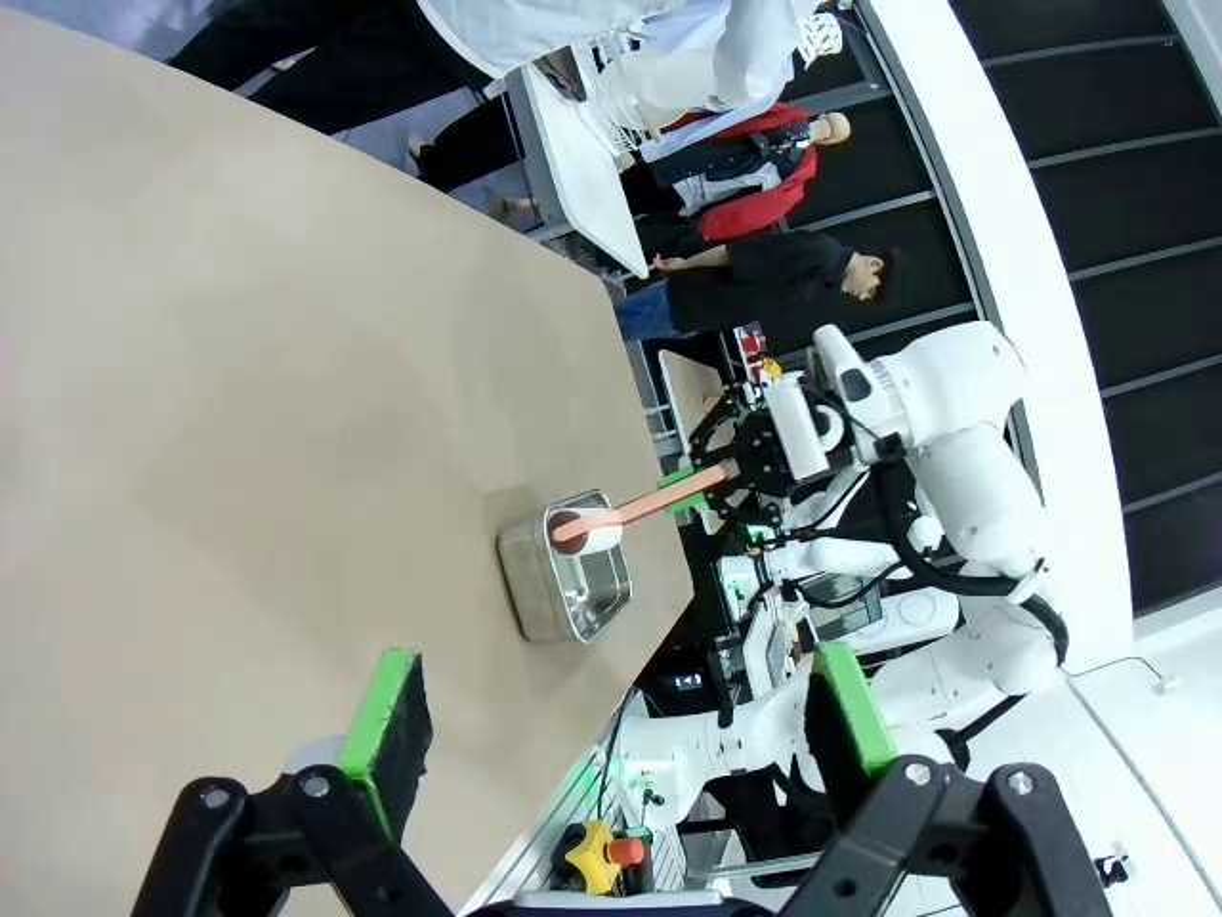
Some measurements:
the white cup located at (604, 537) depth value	64.3 centimeters
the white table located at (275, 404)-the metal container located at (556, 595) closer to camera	the white table
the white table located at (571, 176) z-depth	128.6 centimeters
